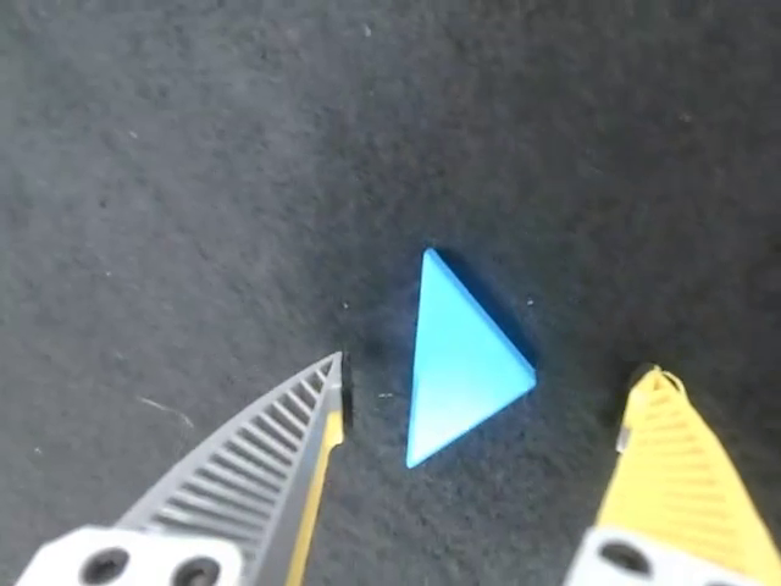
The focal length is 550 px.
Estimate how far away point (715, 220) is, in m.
0.098
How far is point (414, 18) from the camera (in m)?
0.101
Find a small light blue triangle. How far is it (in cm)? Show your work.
Pixel: (463, 354)
Edge pixels: (414, 357), (534, 366)
Span in pixels = √((534 - 414)² + (366 - 357)²) = 120 px
True span ≈ 2.4 cm
Depth = focal length · true span / span in pixels = 550 · 2.4 / 120 = 11.0 cm
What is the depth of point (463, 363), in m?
0.111
